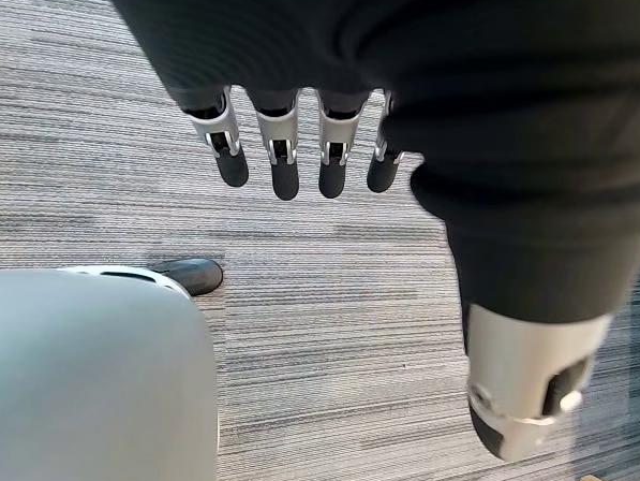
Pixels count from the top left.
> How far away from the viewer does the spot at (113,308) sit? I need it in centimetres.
approx. 19.3 centimetres
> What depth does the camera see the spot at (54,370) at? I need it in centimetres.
approx. 15.1 centimetres
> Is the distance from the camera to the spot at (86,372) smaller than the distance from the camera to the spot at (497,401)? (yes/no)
no
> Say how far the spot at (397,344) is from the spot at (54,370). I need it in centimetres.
approx. 63.4 centimetres
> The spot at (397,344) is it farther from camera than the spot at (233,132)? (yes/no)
yes
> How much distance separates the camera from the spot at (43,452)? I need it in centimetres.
approx. 13.2 centimetres
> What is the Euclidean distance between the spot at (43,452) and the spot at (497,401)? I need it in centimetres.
approx. 17.1 centimetres
